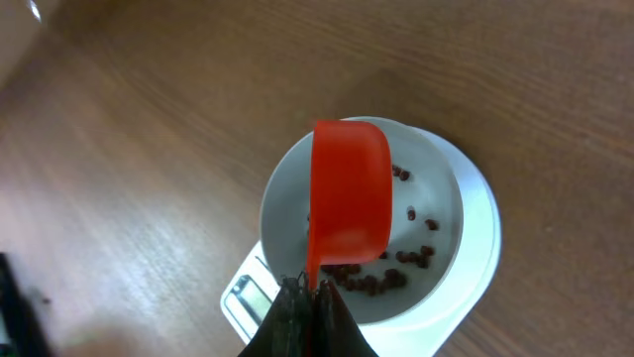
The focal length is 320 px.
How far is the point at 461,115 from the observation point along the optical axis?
0.259m

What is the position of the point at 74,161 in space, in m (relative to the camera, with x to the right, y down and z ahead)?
(-0.358, -0.025, 0.476)

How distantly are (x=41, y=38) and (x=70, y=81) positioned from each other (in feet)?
0.712

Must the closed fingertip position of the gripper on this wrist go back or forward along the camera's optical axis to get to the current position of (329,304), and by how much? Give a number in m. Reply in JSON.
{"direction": "back", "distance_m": 0.021}

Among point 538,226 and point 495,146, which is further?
point 495,146

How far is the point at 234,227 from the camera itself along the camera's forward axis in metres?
0.319

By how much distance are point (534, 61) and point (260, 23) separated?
294mm

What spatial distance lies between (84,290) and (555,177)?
1.621 feet

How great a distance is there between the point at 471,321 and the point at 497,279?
3.4 centimetres

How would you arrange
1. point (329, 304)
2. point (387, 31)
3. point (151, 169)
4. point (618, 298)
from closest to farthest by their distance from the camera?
1. point (329, 304)
2. point (618, 298)
3. point (387, 31)
4. point (151, 169)

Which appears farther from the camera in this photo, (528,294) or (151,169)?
(151,169)

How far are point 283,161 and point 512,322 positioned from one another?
182 mm

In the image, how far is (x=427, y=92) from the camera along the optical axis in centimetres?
27.6

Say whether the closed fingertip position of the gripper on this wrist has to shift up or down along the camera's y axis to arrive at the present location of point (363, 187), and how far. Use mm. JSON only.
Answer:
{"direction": "up", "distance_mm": 32}

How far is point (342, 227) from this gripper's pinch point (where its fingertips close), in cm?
2.2

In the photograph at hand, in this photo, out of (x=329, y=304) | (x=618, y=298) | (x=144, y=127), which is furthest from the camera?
(x=144, y=127)

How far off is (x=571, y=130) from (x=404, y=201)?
130 mm

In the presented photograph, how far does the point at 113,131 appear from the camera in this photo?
455mm

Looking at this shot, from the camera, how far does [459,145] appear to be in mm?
253

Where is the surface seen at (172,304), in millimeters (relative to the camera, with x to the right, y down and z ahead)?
(-144, 129, 324)

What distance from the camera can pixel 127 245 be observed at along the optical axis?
377mm

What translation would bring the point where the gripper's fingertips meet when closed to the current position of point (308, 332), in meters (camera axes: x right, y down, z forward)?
(-0.001, 0.001, -0.020)

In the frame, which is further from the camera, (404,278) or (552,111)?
(552,111)

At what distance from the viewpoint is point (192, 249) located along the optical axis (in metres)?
0.333

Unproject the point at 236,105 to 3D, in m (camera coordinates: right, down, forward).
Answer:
(-0.089, -0.082, 0.366)

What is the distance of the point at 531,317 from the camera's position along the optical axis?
0.204 metres

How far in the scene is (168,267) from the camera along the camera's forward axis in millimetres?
340
